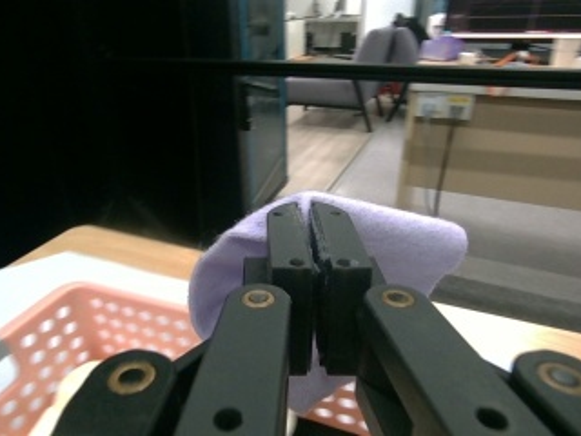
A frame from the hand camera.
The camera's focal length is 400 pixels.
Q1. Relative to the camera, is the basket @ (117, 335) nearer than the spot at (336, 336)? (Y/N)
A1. N

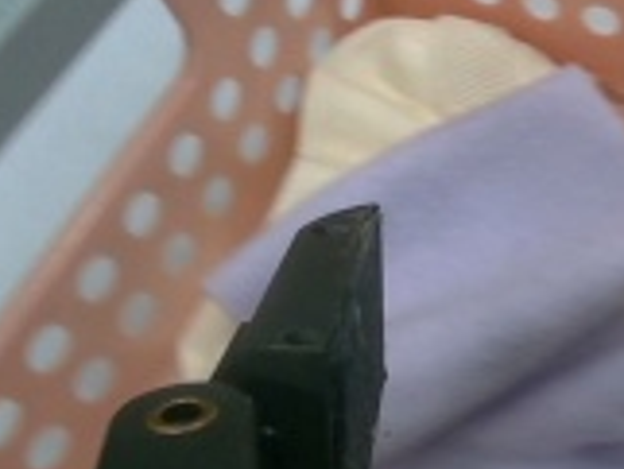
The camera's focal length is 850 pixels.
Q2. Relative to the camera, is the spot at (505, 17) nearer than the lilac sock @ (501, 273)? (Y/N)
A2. N

